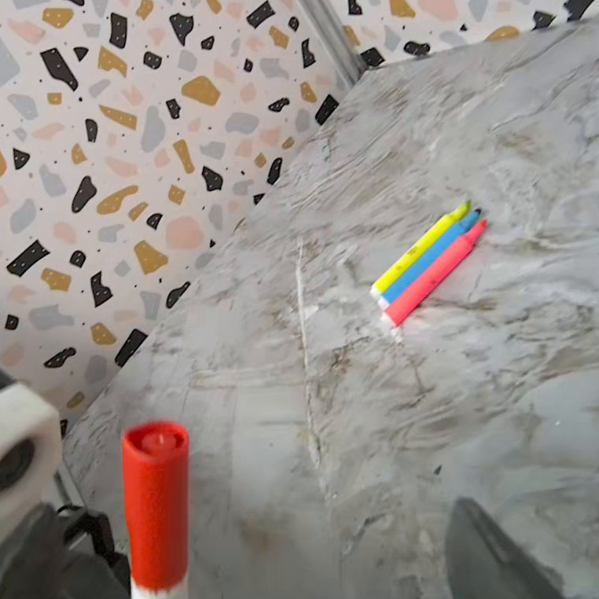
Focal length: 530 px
If the pink pen at pixel (398, 311) were shoved to the left across the picture, would it head toward the edge or the middle? The middle
First claim: the yellow pen at pixel (446, 222) is closer to the camera than the red cap at pixel (157, 445). Second claim: the red cap at pixel (157, 445) is closer to the camera than the yellow pen at pixel (446, 222). Which should be accepted, the first claim or the second claim? The second claim
A curtain drawn sideways across the camera's view hides the pink pen at pixel (398, 311) sooner than the red cap at pixel (157, 445). Was it drawn from the left or right? Right
Suppose a laser rangefinder on the camera measures both. Which reflection returns later, the red cap at pixel (157, 445) or the pink pen at pixel (398, 311)? The pink pen
Measuring distance in pixels from the image's bottom edge, which of the red cap at pixel (157, 445) or the yellow pen at pixel (446, 222) is farther? The yellow pen
Using top-left origin pixel coordinates, which of the yellow pen at pixel (446, 222) or the red cap at pixel (157, 445) has the maximum vertical coordinate? The red cap
